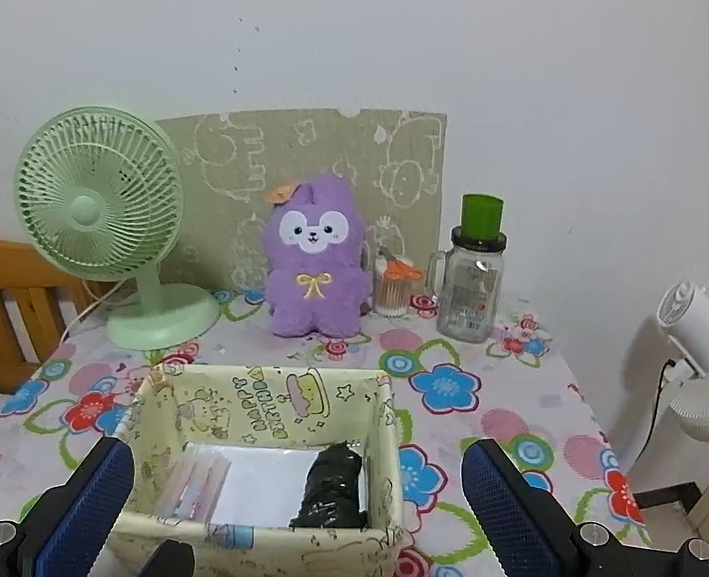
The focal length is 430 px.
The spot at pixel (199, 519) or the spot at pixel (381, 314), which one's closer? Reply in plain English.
The spot at pixel (199, 519) is in front.
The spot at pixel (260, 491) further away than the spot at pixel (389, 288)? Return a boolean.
False
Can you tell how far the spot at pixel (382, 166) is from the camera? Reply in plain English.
I'd say 622 mm.
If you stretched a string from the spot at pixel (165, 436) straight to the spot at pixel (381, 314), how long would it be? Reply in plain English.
371 mm
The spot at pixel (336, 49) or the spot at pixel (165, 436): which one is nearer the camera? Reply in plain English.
The spot at pixel (165, 436) is the nearer one.
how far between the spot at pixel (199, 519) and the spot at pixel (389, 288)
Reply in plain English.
They're about 400 mm apart.
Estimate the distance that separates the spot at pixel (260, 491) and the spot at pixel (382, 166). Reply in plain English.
approx 474 mm
